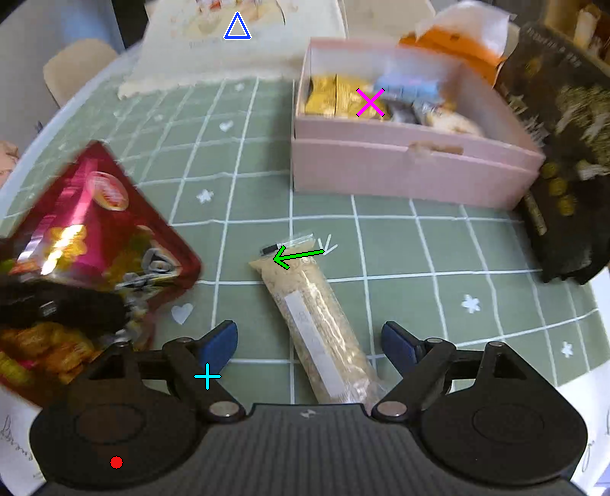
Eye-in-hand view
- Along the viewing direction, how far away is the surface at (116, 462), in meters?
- ~0.031 m
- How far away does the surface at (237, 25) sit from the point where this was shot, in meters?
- ~0.292 m
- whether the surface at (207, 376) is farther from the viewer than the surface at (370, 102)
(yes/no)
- no
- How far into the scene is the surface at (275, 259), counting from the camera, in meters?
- ~0.169 m
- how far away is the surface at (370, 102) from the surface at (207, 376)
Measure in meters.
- ~0.272 m
